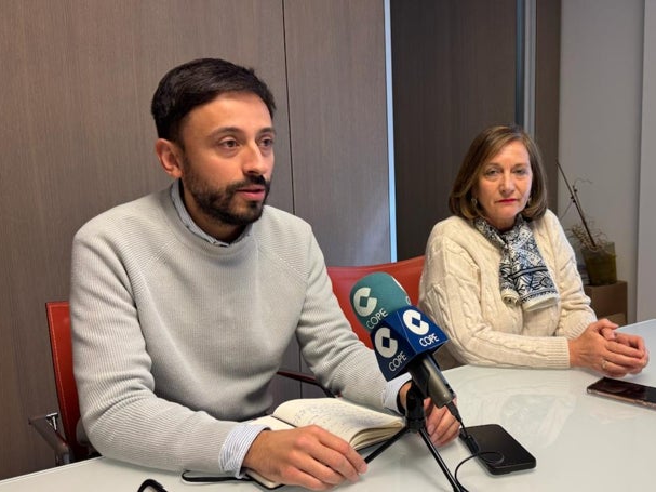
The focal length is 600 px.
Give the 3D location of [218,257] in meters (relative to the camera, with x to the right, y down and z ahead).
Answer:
(-0.24, 0.03, 1.33)

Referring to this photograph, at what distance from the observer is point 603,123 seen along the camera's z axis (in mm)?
3546

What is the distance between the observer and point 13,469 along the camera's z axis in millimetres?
2024

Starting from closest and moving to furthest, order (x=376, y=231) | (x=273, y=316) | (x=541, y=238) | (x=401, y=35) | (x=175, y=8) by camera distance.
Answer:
(x=273, y=316) < (x=541, y=238) < (x=175, y=8) < (x=376, y=231) < (x=401, y=35)

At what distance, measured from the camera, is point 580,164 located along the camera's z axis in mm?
3714

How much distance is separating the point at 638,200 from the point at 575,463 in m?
2.83

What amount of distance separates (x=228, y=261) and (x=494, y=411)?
64 centimetres

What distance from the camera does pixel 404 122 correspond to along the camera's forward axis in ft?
14.4

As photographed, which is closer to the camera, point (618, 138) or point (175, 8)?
point (175, 8)

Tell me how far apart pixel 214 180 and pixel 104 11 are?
3.91ft

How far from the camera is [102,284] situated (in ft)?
3.88

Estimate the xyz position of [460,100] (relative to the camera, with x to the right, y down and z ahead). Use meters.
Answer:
(0.89, -0.97, 4.02)

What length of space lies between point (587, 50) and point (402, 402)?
10.4 ft

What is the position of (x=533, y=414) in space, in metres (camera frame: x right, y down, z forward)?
(0.40, 0.33, 1.18)

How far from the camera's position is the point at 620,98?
344 cm

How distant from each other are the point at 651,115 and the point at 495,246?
2033 millimetres

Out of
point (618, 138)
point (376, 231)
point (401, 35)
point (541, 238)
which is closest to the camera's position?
point (541, 238)

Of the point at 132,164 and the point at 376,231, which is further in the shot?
the point at 376,231

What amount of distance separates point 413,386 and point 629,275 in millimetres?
2991

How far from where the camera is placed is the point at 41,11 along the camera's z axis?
6.48ft

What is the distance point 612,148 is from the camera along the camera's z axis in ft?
11.5

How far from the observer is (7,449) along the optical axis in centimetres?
201

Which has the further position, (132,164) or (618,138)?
(618,138)
